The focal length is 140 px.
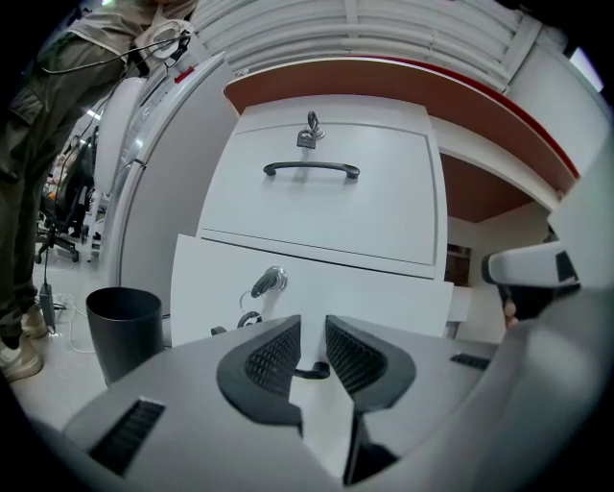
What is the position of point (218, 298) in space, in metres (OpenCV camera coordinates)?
(-0.113, 0.066, 0.159)

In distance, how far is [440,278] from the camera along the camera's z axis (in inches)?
4.75

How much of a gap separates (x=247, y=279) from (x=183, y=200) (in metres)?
0.65

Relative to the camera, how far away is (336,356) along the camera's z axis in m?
0.10

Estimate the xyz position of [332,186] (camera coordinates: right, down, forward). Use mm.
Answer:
(27, -66, 157)

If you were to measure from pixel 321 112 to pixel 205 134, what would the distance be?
0.64m

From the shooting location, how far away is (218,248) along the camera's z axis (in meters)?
0.17

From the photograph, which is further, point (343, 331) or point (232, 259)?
point (232, 259)

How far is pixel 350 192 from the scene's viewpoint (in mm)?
152

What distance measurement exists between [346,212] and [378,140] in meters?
0.11

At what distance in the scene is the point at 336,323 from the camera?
98 mm

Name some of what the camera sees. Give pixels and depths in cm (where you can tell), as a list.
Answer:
- black handle [312, 165]: 14.7 cm
- key [270, 282]

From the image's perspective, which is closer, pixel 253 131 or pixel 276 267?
pixel 276 267

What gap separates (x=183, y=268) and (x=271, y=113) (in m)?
0.29

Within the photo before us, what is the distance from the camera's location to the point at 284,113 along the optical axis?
188 millimetres

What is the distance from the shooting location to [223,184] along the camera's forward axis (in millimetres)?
191

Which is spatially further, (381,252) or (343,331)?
(381,252)

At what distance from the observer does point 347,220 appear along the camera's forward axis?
149 millimetres
